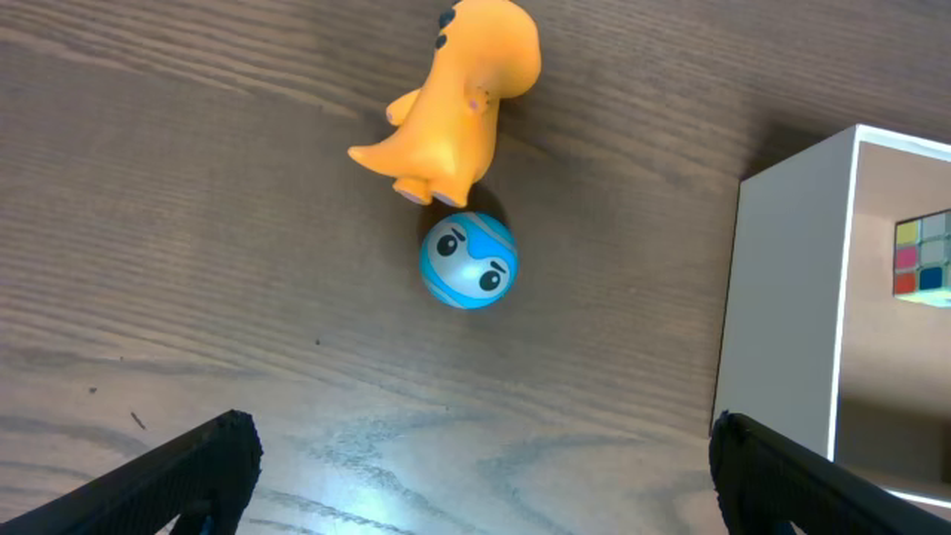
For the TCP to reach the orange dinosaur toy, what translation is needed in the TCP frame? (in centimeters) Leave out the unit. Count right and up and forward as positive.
(-2.3, +1.1, +20.6)
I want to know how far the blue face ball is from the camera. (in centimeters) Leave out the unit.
26.6
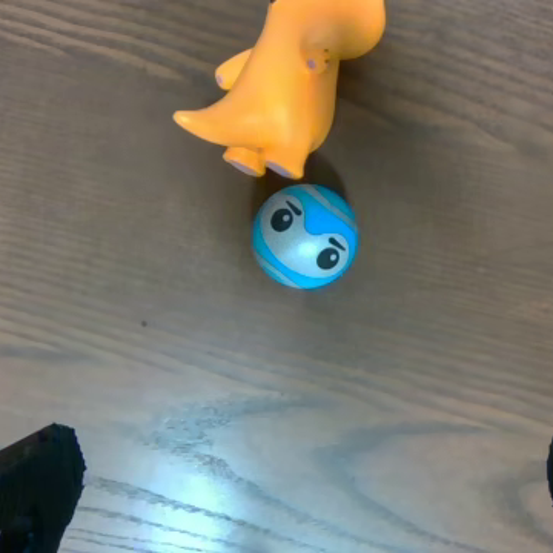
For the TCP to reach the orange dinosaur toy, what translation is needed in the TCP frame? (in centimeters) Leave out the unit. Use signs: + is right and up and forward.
(-2.0, +3.1, +19.9)
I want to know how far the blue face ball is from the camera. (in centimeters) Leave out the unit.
25.4
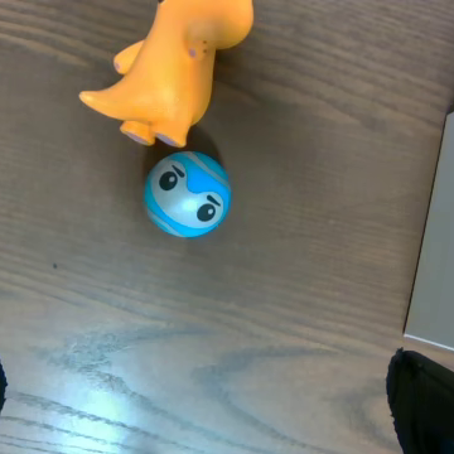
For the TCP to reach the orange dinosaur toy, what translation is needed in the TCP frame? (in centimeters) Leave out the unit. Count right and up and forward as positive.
(-2.0, +3.0, +19.9)
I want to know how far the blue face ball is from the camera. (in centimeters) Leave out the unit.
25.4
